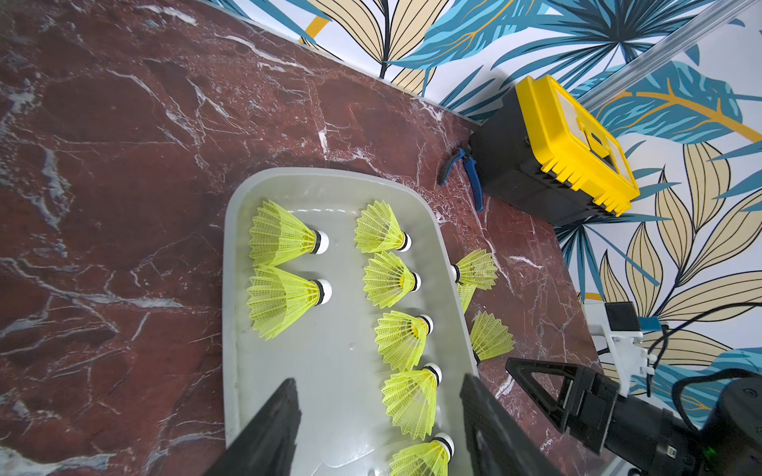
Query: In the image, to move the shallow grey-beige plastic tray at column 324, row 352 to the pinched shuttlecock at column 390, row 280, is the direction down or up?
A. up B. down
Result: A
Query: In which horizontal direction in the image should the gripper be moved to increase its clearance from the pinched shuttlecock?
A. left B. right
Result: A
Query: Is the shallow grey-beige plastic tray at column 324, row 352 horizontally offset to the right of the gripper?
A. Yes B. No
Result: B
